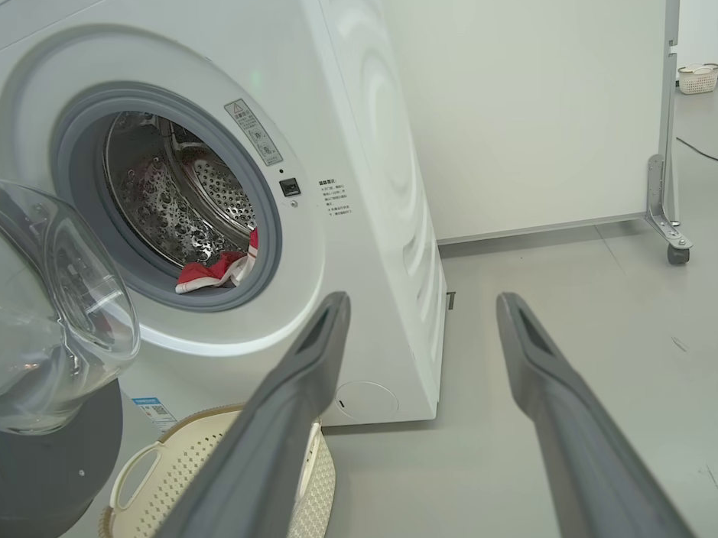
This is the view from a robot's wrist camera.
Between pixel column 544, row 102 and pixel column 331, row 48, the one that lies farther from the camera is pixel column 544, row 102.
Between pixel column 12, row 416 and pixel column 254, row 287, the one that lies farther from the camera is pixel column 254, row 287.
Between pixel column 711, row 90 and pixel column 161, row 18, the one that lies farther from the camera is pixel column 711, row 90.
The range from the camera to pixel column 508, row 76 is 87.6 cm.
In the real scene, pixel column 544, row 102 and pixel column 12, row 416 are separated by 106.4 cm, point to point.
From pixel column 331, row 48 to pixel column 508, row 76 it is 63.2 cm.
